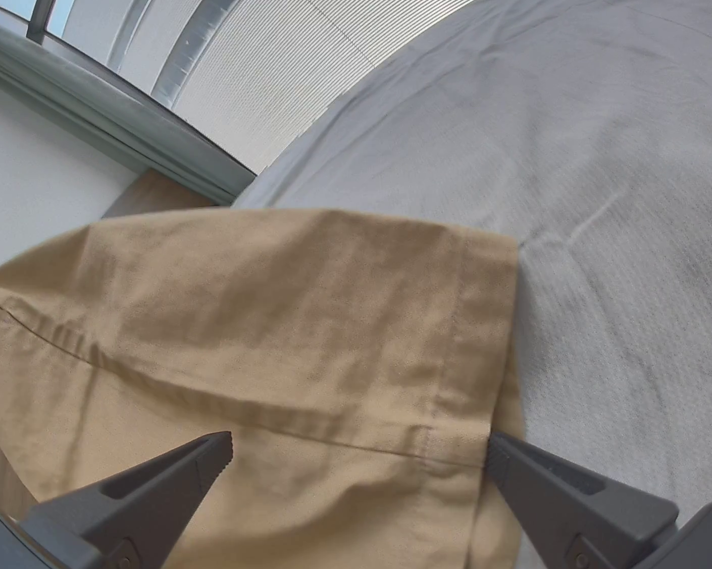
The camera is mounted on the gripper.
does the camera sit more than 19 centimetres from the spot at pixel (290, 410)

no

